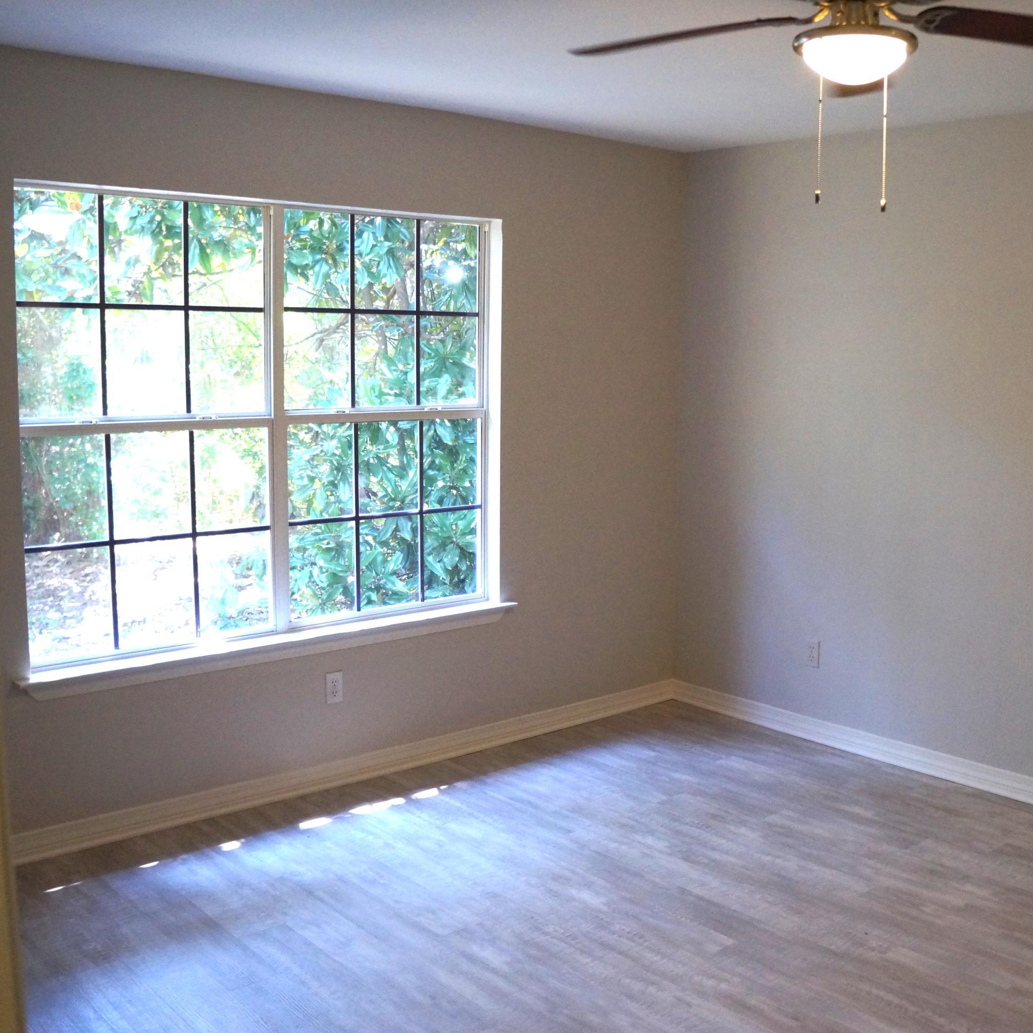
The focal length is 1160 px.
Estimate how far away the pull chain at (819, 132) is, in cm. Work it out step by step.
Edges: (820, 76), (817, 203)
True size ≈ 25.1 cm
Size in the image = √((820 − 817)² + (203 − 76)²) = 127 px
Depth = focal length × true size / size in the image = 1160 × 25.1 / 127 = 229.3 cm
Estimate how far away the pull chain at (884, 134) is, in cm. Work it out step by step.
Edges: (885, 75), (883, 212)
True size ≈ 28.5 cm
Size in the image = √((885 − 883)² + (212 − 75)²) = 137 px
Depth = focal length × true size / size in the image = 1160 × 28.5 / 137 = 241.3 cm
